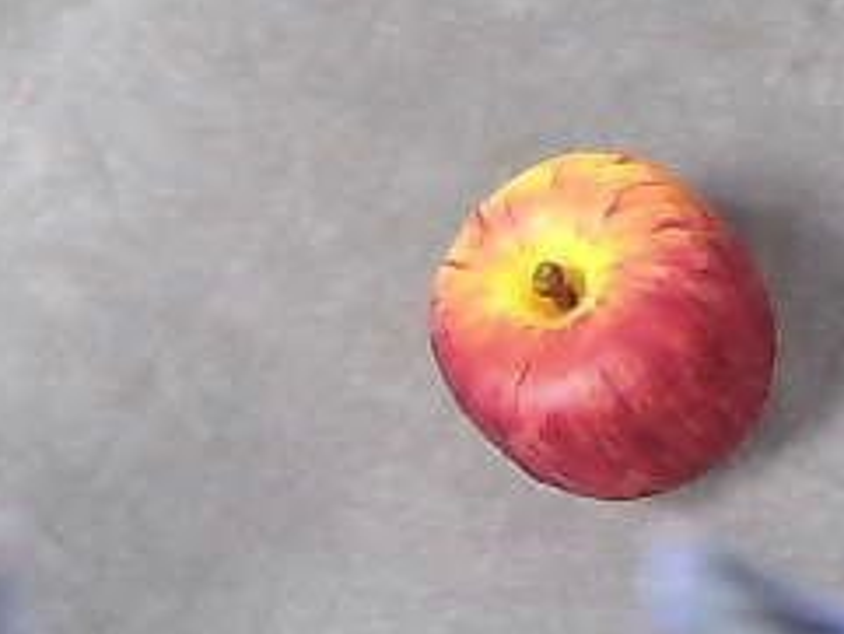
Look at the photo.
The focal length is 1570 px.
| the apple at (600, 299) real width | 7.4 cm |
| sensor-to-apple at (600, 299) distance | 32.1 cm |
